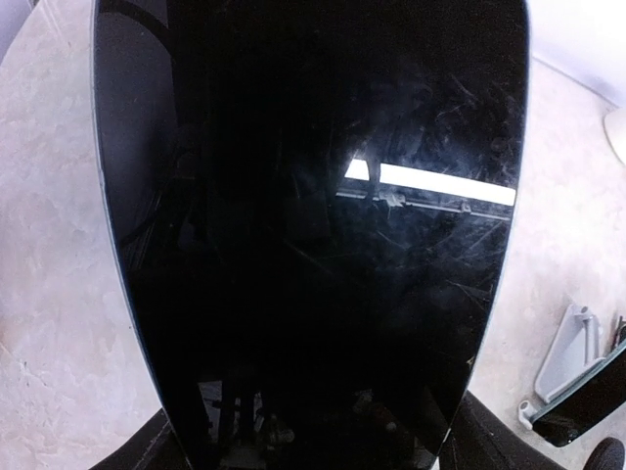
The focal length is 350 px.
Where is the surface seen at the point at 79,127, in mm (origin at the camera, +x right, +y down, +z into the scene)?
(-196, -90, 234)

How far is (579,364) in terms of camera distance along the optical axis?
29.1cm

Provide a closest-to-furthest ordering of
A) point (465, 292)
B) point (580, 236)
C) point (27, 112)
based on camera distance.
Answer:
point (465, 292)
point (27, 112)
point (580, 236)

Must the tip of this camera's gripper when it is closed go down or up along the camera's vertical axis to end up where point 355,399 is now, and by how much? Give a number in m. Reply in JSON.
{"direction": "up", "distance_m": 0.017}

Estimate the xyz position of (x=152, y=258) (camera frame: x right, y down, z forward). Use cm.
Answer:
(-2.6, 0.4, 5.1)

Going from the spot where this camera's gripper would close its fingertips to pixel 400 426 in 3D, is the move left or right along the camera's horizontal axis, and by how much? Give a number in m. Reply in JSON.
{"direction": "right", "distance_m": 0.019}

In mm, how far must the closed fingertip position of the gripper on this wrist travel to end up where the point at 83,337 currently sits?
197

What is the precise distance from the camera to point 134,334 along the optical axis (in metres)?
0.211

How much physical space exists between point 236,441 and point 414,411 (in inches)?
1.61

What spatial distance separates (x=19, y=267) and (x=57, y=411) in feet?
0.369

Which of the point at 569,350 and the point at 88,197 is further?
the point at 569,350

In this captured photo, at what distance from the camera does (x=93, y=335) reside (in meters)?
0.203

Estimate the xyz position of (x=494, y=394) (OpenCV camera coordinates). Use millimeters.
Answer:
(163, 143, 260)

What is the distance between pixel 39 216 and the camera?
21.1 cm

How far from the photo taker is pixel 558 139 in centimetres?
37.0

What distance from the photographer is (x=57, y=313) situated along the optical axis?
199 millimetres

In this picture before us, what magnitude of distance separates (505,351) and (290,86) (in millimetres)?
316

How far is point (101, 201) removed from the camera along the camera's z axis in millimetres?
226

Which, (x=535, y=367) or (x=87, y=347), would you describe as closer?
(x=87, y=347)

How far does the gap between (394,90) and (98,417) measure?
26.4 centimetres

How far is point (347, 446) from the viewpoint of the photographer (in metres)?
0.070

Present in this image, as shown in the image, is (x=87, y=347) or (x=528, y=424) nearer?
(x=87, y=347)

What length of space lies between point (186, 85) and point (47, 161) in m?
0.272

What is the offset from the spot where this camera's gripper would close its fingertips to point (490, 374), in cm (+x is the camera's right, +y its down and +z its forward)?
(15.6, 7.3, 16.9)

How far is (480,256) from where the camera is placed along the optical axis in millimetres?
60

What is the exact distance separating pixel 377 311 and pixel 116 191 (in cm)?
4.9

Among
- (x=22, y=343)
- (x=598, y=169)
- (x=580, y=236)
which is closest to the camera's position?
(x=22, y=343)
